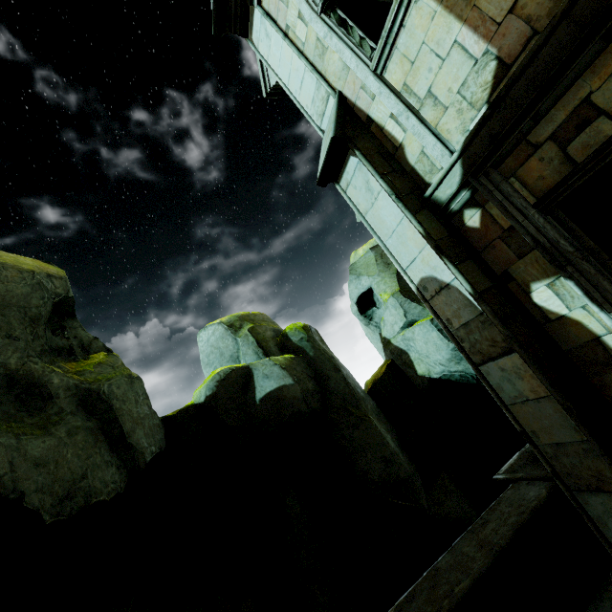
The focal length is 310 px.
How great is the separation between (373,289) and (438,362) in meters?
2.86

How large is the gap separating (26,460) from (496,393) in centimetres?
573

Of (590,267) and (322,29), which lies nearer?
(590,267)

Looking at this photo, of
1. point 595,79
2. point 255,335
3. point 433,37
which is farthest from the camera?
point 255,335

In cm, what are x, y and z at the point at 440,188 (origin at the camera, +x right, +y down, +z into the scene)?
(177, -155, 404)

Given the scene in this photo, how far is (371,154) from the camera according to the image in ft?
15.0

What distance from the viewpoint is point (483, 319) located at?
379cm

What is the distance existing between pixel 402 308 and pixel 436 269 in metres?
3.90

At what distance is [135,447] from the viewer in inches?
194

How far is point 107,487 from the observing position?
4266 mm

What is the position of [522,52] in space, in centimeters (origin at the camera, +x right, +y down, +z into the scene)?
(212, -249, 300)

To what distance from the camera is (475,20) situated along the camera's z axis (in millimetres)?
3234

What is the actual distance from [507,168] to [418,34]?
6.66 ft

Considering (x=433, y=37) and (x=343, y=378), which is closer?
(x=433, y=37)

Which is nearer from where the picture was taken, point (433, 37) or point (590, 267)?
point (590, 267)

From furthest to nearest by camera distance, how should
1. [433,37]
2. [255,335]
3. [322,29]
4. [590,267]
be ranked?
[255,335], [322,29], [433,37], [590,267]

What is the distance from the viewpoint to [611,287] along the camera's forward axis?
2.98 meters

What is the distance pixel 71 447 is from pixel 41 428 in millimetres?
440

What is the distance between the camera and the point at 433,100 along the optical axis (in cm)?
390

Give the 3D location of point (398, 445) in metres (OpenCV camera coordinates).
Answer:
(2.10, 3.16, 6.95)

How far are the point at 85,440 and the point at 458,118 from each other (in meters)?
6.54

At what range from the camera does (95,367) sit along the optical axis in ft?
17.1

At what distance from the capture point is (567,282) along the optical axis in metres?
3.23
